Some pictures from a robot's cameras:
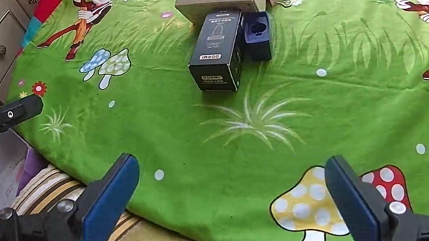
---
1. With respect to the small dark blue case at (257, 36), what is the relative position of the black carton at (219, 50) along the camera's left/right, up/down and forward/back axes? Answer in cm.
3.7 left, 1.8 down, 2.3 back
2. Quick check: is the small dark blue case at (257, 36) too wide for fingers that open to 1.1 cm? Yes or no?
yes
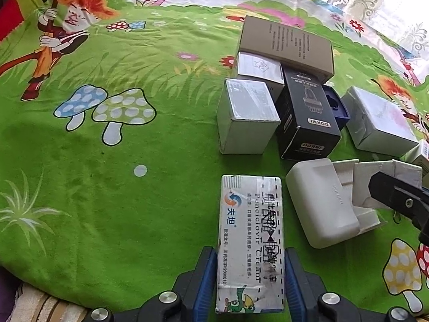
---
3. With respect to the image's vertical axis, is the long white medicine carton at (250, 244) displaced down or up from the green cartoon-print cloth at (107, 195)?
down
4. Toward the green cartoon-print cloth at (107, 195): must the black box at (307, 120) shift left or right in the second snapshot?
left
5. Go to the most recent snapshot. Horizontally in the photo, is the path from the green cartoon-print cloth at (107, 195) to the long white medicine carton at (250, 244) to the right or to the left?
right
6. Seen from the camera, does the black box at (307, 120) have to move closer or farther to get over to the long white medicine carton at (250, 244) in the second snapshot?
closer
